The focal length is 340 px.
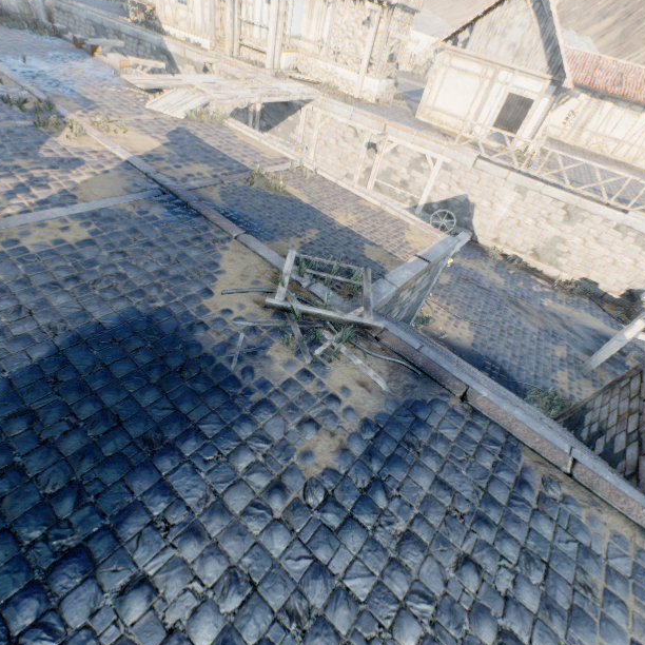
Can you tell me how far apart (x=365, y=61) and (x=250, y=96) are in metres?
8.02

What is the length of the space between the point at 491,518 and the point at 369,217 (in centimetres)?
650

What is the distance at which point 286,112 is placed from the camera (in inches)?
683

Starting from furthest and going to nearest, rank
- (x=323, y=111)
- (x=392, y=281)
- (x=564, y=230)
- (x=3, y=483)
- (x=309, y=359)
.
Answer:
(x=323, y=111) → (x=564, y=230) → (x=392, y=281) → (x=309, y=359) → (x=3, y=483)

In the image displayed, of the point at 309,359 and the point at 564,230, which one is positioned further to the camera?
the point at 564,230

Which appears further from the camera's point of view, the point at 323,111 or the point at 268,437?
the point at 323,111

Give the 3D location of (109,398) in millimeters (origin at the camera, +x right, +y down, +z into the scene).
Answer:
(-2269, 813, 3581)

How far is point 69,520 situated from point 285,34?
22080mm

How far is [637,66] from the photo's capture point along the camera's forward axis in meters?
21.1

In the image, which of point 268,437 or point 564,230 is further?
point 564,230

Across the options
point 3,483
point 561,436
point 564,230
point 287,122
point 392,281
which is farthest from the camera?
point 287,122

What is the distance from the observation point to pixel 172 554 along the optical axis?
2767mm

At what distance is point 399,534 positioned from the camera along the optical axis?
10.6 ft

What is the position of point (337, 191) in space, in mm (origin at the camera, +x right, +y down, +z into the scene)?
(401, -3448, 8858)

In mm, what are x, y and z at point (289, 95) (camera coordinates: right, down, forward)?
(-1436, -9815, 14545)

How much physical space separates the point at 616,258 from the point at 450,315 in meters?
8.40

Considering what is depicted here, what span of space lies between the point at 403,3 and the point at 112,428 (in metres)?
21.2

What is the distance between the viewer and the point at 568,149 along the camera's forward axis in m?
20.9

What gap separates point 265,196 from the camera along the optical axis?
7765 mm

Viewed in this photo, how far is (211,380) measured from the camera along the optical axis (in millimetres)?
3996

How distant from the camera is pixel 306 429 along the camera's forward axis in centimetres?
381

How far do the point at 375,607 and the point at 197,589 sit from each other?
1455mm

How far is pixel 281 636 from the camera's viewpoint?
2563mm
